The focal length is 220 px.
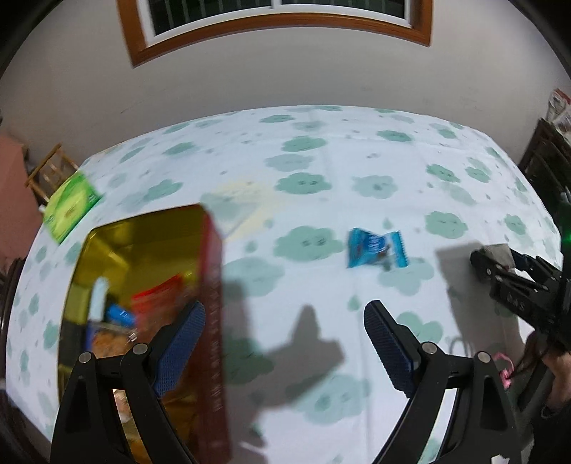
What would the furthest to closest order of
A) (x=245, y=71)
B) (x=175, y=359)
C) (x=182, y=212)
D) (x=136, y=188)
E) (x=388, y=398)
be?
(x=245, y=71)
(x=136, y=188)
(x=182, y=212)
(x=388, y=398)
(x=175, y=359)

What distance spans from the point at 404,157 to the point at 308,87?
808mm

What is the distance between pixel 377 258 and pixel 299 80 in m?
0.984

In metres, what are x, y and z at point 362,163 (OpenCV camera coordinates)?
(0.112, -0.114, 0.288)

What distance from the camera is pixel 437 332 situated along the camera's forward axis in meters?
0.153

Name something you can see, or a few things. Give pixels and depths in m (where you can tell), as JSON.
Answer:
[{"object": "red tin", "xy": [213, 321], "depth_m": 0.158}, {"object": "green box", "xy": [70, 205]}, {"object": "blue snack packet", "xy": [376, 250], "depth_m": 0.181}]

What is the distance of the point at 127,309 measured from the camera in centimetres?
18.5

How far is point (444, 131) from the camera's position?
364mm

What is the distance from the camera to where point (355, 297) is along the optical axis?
0.599 feet

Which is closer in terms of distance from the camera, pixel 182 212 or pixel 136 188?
pixel 182 212

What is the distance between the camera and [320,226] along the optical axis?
0.228 metres

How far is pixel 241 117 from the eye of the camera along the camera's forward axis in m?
0.407

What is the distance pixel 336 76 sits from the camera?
79.0cm

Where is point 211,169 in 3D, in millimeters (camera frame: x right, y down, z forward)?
(-109, -109, 302)

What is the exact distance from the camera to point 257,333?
0.171 meters

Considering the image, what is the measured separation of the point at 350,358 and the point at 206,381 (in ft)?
0.362

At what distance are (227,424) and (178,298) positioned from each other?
0.373 feet

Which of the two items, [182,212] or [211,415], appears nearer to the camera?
[211,415]
